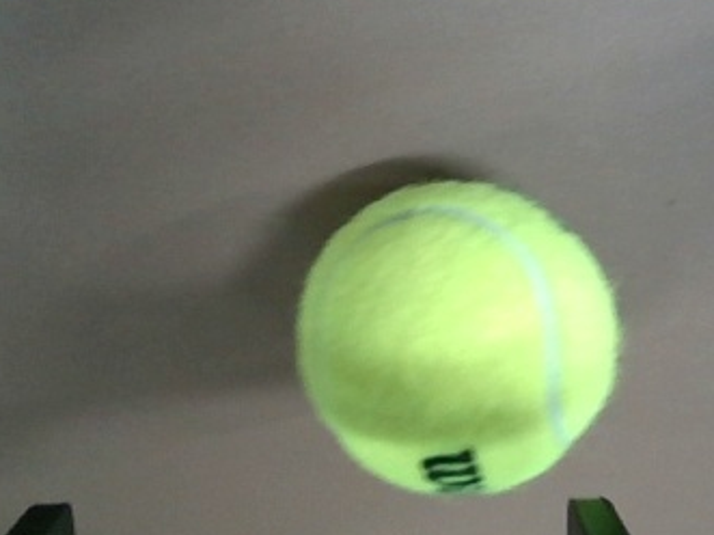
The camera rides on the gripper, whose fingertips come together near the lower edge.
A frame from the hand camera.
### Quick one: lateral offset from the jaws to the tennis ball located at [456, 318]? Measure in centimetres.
right 2.5 centimetres

